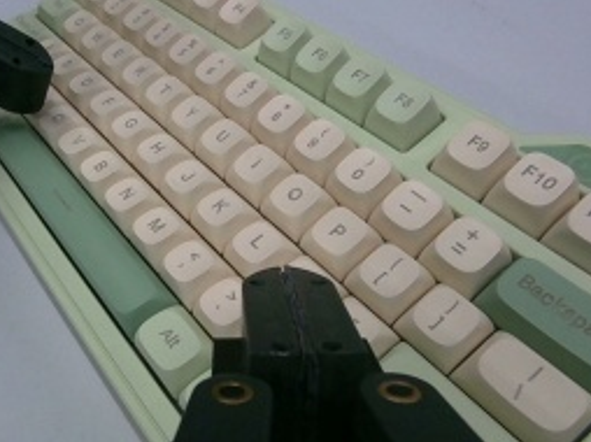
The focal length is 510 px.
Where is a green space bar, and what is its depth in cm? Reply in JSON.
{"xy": [131, 291], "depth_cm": 15.1}
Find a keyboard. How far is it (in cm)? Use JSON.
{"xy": [231, 152], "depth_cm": 17.1}
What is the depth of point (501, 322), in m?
0.124
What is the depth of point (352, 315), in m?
0.133
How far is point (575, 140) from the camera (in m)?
0.149
